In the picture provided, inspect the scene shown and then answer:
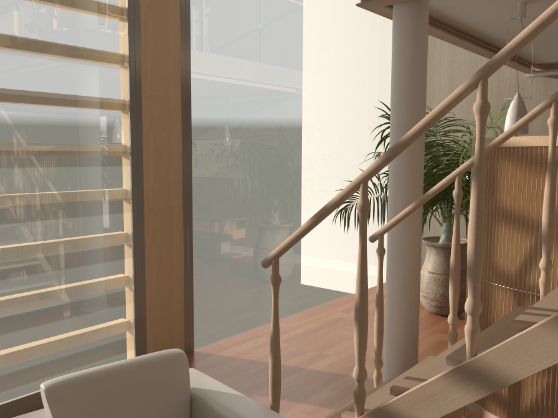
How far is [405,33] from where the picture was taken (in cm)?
315

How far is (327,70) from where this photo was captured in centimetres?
555

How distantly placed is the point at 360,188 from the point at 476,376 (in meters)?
0.75

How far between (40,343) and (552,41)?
4.47 metres

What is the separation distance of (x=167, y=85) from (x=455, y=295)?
2.44 meters

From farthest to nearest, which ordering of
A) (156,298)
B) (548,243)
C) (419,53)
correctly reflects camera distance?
(156,298) → (419,53) → (548,243)

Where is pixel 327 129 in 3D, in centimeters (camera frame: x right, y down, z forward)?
(49, -81, 562)

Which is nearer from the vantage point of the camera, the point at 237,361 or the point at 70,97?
the point at 70,97

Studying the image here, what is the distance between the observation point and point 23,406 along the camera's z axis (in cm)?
326

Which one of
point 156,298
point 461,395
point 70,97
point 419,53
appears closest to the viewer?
point 461,395

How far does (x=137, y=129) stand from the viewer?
379 cm

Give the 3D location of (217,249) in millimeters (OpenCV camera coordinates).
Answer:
(-501, 328, 4491)

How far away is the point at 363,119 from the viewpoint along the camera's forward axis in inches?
243

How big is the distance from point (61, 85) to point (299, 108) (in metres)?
2.44

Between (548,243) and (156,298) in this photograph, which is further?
(156,298)

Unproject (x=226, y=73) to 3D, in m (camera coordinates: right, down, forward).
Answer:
(-0.42, -1.09, 4.44)

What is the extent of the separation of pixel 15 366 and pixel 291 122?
122 inches

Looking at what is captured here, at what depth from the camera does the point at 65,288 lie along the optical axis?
344 cm

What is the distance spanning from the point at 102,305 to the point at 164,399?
167 cm

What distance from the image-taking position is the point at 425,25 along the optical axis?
10.4ft

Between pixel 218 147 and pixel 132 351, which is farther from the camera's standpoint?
pixel 218 147

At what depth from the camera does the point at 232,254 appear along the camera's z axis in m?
4.64

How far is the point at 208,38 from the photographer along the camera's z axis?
427 centimetres
